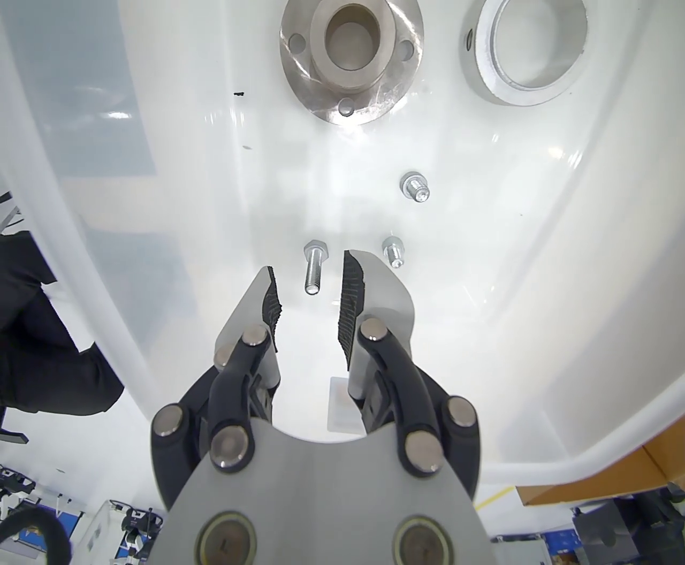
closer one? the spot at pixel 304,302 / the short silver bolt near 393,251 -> That's the short silver bolt near 393,251.
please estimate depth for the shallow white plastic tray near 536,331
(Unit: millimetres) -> Depth: 191 millimeters.
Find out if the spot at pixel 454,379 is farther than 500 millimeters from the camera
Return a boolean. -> false
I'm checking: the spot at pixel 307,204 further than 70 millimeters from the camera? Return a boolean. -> true
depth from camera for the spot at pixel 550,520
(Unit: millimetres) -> About 3049 millimeters from the camera.
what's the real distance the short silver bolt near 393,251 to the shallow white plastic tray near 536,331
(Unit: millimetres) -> Just about 146 millimeters.
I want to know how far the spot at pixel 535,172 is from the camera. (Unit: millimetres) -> Around 123 millimeters.
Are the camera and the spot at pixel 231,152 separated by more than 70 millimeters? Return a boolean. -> true
